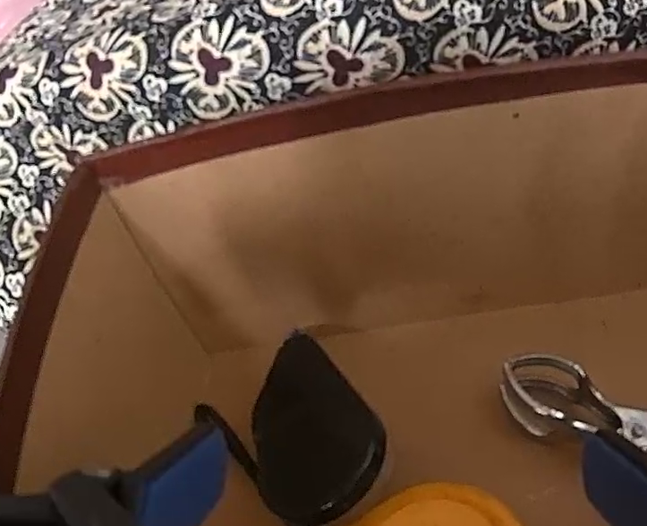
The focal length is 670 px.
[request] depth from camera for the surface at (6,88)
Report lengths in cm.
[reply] 26.5
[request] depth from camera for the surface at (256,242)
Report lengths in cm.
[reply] 22.7
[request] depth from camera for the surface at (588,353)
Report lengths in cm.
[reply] 23.2
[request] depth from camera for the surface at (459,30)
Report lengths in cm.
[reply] 22.7
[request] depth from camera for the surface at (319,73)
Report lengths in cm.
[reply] 24.7
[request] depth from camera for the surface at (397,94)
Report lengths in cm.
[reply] 18.9
